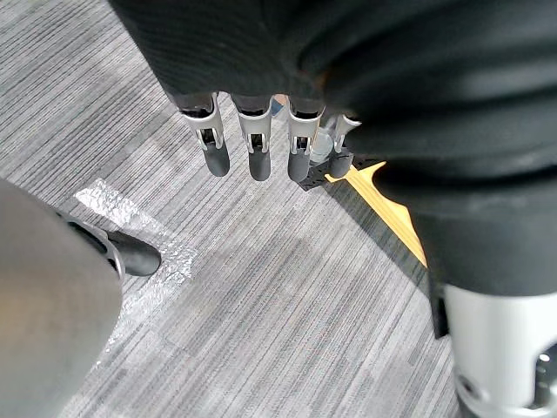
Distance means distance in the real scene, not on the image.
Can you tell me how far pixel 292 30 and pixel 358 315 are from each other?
2.401ft

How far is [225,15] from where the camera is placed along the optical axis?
6.1 centimetres

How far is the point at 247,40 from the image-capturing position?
67 millimetres

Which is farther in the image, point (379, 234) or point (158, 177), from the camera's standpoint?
point (379, 234)

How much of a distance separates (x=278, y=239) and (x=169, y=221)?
9.48 inches

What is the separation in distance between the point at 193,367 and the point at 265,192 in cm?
40.2

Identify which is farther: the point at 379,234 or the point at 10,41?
the point at 379,234

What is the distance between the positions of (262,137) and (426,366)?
91.8 centimetres

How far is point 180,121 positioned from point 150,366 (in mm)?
499

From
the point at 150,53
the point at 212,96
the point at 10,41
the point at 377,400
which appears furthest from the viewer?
the point at 377,400

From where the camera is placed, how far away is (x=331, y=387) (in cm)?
65.9

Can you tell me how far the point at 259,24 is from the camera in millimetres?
62

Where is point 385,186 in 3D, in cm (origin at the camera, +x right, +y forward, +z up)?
(2.8, 7.3, 0.9)

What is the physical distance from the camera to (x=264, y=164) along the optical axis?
0.609ft

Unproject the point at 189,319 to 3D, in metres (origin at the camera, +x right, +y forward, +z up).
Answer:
(-0.199, 0.545, -0.209)

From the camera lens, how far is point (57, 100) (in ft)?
1.616

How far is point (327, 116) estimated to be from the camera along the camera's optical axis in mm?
133

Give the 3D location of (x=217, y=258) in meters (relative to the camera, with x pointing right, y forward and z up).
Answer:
(-0.149, 0.571, -0.087)

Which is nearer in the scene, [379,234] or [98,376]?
[98,376]

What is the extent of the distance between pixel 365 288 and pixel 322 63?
0.718m

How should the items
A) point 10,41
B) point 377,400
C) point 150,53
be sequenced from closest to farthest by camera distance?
1. point 150,53
2. point 10,41
3. point 377,400

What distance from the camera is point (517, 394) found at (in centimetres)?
8.1

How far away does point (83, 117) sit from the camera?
50.5cm
